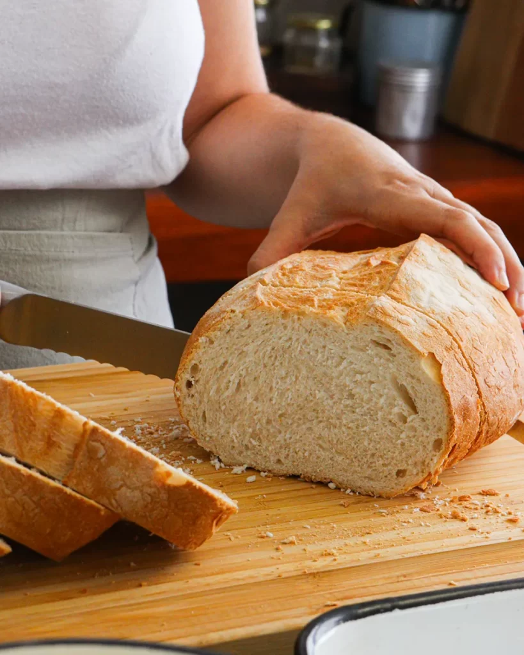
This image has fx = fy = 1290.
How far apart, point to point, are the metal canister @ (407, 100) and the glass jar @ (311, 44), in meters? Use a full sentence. Measured point to point, the metal canister @ (407, 100) and the glass jar @ (311, 44) are 0.19 meters apart.
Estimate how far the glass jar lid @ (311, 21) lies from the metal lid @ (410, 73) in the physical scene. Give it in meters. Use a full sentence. The real-world distance between the metal lid @ (410, 73) and the glass jar lid @ (311, 21) is approximately 0.20 meters.
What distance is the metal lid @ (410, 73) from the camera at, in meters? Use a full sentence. From where the picture was taken, the metal lid @ (410, 73) is about 1.65 meters away.
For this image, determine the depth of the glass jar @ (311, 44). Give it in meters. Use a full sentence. The estimated depth of the glass jar @ (311, 44) from the camera is 1.78 meters.
